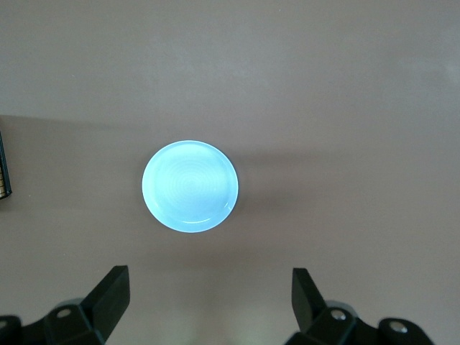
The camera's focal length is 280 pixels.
- Quick one: lateral offset from the jaws to the pale blue plate located at (189, 179)? (in mm)
- The horizontal offset in the image from the tool tip to the pale blue plate located at (189, 179) is 69 millimeters left.
- Distance of the pale blue plate located at (189, 179) from the lens? (in mm)
- The distance between the lens and the pale blue plate located at (189, 179) is 551 millimeters.
- In the gripper's own coordinates, how far up or down is the pale blue plate located at (189, 179) from its approach axis? (in mm)
- From the hand camera's perspective, the pale blue plate located at (189, 179) is offset from the gripper centerline by 3 millimeters up.
